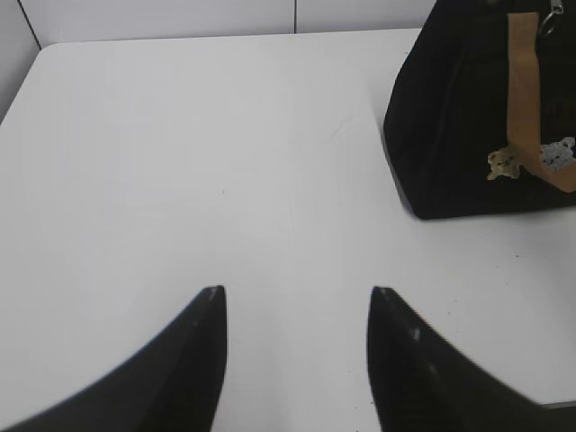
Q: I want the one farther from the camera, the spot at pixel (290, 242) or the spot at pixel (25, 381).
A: spot at pixel (290, 242)
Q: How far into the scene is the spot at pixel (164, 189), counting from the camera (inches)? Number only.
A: 17.1
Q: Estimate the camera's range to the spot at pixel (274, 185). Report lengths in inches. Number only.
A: 17.3
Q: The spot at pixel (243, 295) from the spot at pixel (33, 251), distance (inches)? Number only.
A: 7.3
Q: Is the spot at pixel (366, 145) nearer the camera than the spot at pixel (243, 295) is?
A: no
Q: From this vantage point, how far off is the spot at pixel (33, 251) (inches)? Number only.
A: 15.0
